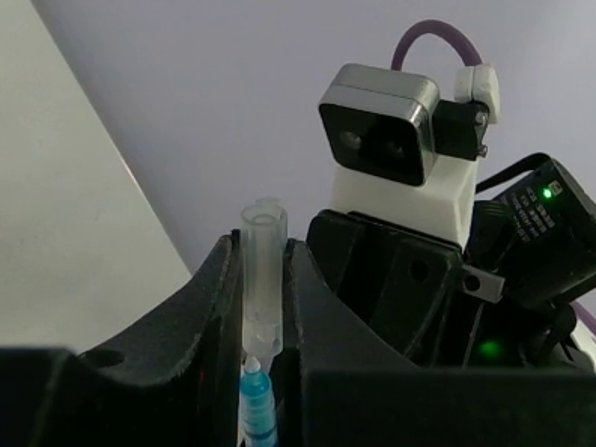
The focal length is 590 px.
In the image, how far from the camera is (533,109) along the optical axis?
75.4 cm

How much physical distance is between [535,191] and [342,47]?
1.760 feet

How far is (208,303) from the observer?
0.100 meters

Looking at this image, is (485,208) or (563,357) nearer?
(485,208)

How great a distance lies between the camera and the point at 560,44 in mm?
728

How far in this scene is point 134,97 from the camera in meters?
0.820

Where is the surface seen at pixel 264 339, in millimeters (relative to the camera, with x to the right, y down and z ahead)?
(-9, 29, 152)

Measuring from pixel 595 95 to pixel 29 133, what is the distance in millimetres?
682

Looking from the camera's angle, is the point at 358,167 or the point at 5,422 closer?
the point at 5,422

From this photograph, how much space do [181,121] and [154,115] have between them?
0.041m

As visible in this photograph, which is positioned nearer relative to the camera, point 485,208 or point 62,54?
point 485,208

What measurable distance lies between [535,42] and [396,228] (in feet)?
1.973

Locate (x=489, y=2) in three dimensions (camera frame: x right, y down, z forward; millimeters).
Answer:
(242, -279, 724)

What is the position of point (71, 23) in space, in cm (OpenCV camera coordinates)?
(-32.0, -28.2, 80.6)

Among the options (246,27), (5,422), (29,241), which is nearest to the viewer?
(5,422)

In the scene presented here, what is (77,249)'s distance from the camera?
24.33 inches

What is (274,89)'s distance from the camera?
0.790 metres

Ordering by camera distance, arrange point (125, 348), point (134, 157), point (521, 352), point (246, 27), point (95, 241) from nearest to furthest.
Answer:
1. point (125, 348)
2. point (521, 352)
3. point (95, 241)
4. point (246, 27)
5. point (134, 157)

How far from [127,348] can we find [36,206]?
1.841 feet

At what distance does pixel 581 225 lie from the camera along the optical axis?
263 mm

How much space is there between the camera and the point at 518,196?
0.921 feet

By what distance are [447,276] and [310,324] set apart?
0.128 metres

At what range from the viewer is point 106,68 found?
0.815 m
